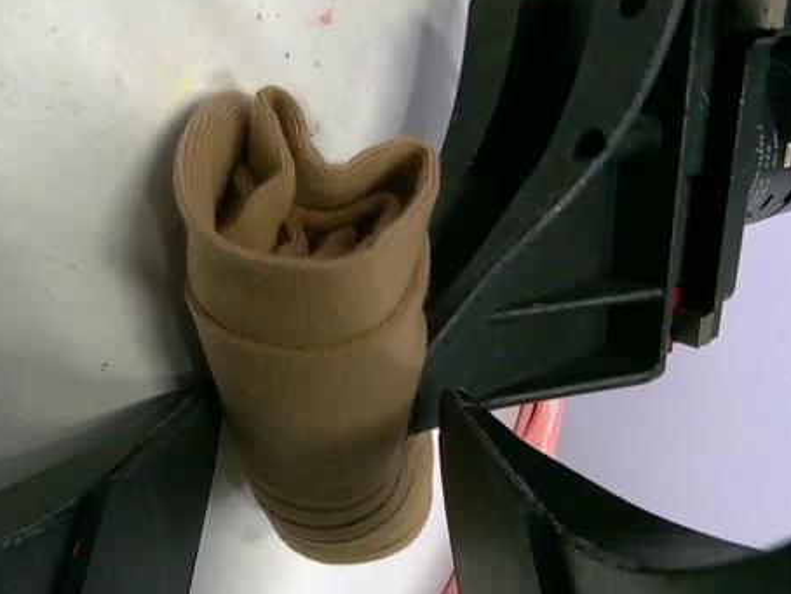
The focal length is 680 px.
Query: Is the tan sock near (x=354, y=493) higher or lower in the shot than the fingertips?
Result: lower
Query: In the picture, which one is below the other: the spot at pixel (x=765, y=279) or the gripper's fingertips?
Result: the gripper's fingertips
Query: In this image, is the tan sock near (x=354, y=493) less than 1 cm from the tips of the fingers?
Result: no
